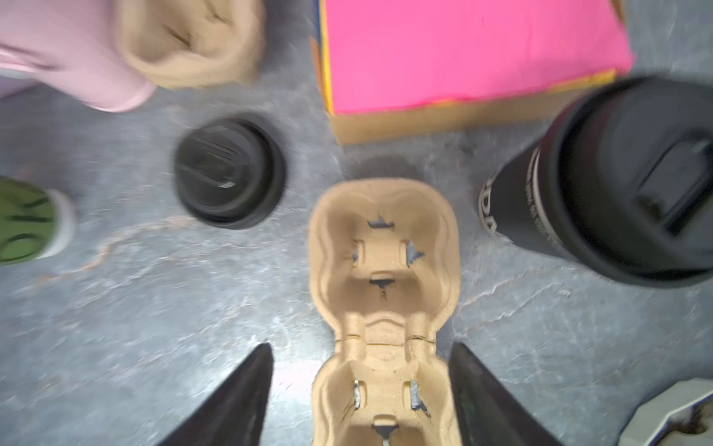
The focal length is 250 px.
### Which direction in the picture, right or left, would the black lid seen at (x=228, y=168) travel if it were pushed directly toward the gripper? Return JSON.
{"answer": "right"}

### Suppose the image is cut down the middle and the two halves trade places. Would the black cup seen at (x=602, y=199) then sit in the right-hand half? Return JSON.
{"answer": "no"}

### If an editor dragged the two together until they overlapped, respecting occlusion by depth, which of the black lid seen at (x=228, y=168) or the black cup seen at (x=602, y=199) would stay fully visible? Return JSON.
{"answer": "the black cup"}

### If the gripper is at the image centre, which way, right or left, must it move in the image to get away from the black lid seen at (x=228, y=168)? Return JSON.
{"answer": "right"}

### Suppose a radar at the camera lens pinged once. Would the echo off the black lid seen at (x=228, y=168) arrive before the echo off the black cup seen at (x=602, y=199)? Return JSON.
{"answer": "no"}

